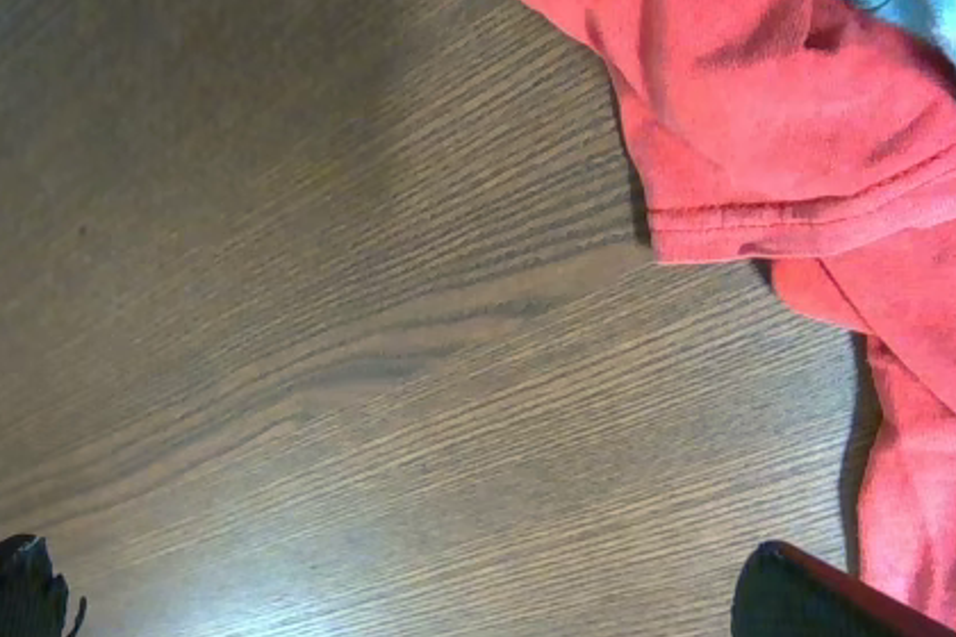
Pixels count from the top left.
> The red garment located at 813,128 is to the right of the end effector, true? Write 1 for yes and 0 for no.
1
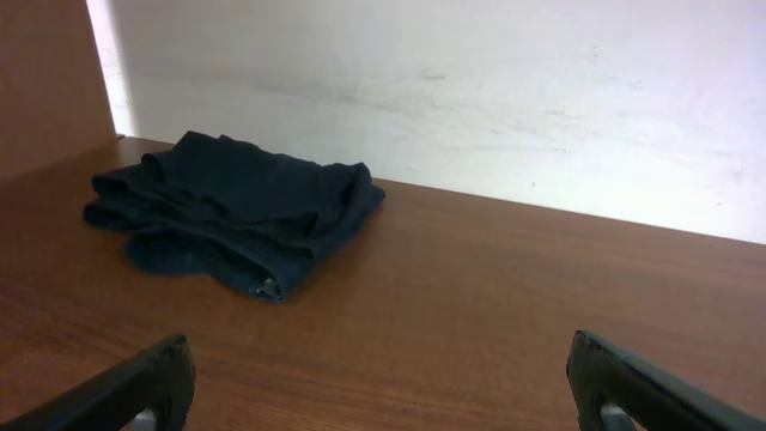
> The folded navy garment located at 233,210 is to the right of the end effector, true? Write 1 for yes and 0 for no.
0
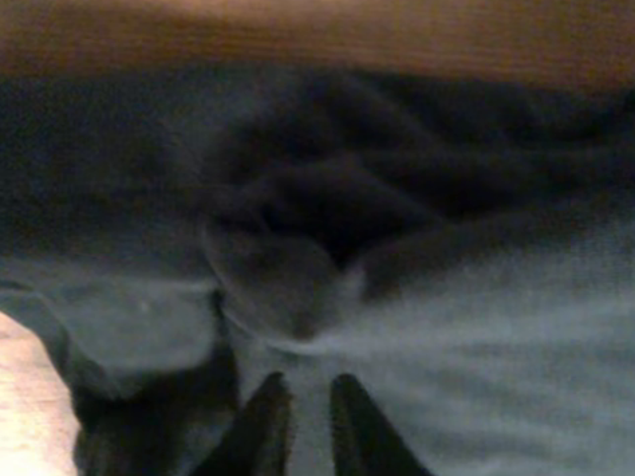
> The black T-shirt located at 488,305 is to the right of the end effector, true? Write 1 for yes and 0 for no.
1
